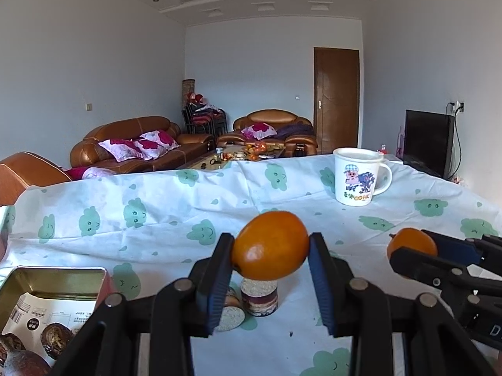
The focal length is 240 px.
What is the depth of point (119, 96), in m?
2.678
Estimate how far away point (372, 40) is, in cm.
319.1
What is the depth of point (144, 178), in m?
0.403
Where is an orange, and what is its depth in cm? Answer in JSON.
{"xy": [272, 246], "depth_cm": 10.5}
